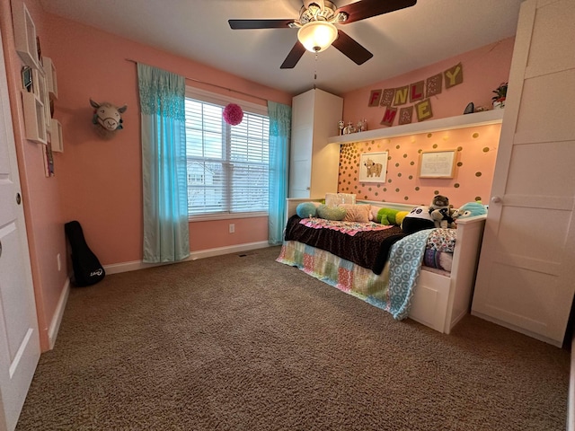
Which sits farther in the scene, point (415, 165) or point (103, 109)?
point (415, 165)

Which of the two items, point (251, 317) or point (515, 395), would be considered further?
point (251, 317)

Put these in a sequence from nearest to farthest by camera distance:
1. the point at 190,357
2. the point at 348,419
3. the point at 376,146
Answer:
1. the point at 348,419
2. the point at 190,357
3. the point at 376,146

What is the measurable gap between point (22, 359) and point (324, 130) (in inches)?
138

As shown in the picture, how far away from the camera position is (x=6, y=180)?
1068 mm

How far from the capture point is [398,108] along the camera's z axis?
9.68 feet

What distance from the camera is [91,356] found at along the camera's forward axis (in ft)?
4.50

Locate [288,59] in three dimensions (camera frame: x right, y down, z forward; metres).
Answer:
(0.01, -1.37, 2.08)

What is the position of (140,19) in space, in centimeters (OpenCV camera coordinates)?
(-128, -170, 206)

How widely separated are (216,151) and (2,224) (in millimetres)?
2306

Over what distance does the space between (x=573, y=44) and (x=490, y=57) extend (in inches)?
37.6

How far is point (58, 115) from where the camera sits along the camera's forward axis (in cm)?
215

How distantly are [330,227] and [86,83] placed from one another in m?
2.75

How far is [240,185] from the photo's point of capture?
3373mm

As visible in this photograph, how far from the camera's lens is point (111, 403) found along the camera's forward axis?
42.8 inches

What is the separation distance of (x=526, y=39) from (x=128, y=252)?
3.85 metres

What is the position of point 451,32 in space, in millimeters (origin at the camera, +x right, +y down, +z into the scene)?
(1438, -1604, 2082)

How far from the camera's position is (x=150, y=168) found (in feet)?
8.52

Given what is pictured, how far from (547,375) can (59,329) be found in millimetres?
2984

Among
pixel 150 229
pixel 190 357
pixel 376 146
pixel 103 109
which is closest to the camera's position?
pixel 190 357

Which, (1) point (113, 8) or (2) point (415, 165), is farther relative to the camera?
(2) point (415, 165)

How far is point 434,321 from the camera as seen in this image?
1.73 meters

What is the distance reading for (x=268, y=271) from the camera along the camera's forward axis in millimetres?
2711
